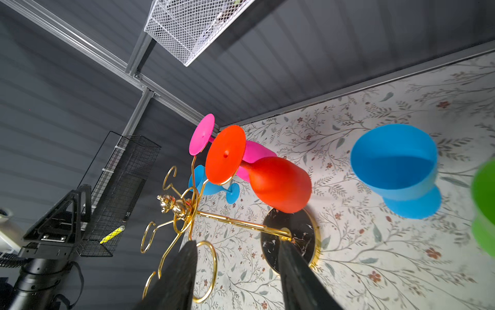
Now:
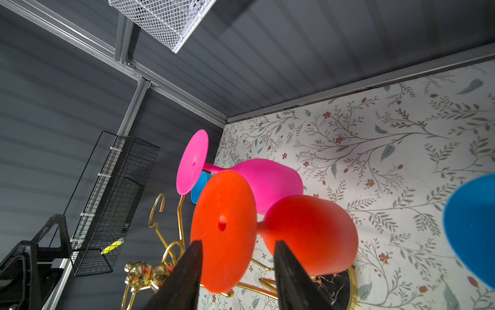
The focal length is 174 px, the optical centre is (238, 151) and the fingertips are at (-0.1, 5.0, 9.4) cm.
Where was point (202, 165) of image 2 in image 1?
[208, 137]
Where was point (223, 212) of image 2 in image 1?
[227, 148]
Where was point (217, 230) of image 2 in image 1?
[222, 157]
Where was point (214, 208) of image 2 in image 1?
[221, 147]
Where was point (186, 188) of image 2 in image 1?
[197, 150]
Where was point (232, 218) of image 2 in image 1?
[232, 152]
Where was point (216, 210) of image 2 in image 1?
[223, 148]
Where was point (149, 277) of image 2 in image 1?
[173, 203]
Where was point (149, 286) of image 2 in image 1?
[174, 209]
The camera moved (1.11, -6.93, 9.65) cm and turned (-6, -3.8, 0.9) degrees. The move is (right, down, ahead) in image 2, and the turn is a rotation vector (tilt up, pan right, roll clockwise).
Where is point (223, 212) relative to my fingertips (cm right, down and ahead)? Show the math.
Match in image 1: (227, 148)
Lens distortion: small
With the camera's turn undone = (227, 148) rotated by (6, 3.8, -0.9) degrees = (238, 130)
Shift in y = 130 - 212 = -82 px
Pixels from centre = 130 - 151 = -21 px
Depth = (focal length · move down - pixels from centre · move ahead) / shift = (174 · (-6.93) - (-21) · 9.65) / (-82) = (-1205.82 - (-202.65)) / (-82) = -1003.17 / (-82) = 12.2 cm
Right of the camera ≈ -1.0 cm
Down from the camera ≈ 4.0 cm
From the fingertips = (right, down, depth) - fingertips = (-1.0, 4.0, 12.2) - (-0.1, 5.0, 9.4) = (-0.9, -1.0, 2.8) cm
Is that point where the fingertips would close? no
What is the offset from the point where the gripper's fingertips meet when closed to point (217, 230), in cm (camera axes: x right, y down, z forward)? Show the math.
Match in image 1: (222, 157)
Lens distortion: small
With the camera's turn undone = (222, 157) rotated by (6, 3.8, -0.9) degrees = (234, 139)
Shift in y = 139 - 230 = -91 px
Pixels from centre = 139 - 151 = -12 px
Depth = (focal length · move down - pixels from centre · move ahead) / shift = (174 · (-6.93) - (-12) · 9.65) / (-91) = (-1205.82 - (-115.8)) / (-91) = -1090.02 / (-91) = 12.0 cm
Right of the camera ≈ -1.4 cm
Down from the camera ≈ 5.2 cm
From the fingertips = (right, down, depth) - fingertips = (-1.4, 5.2, 12.0) - (-0.1, 5.0, 9.4) = (-1.3, 0.2, 2.6) cm
Is that point where the fingertips would close? no
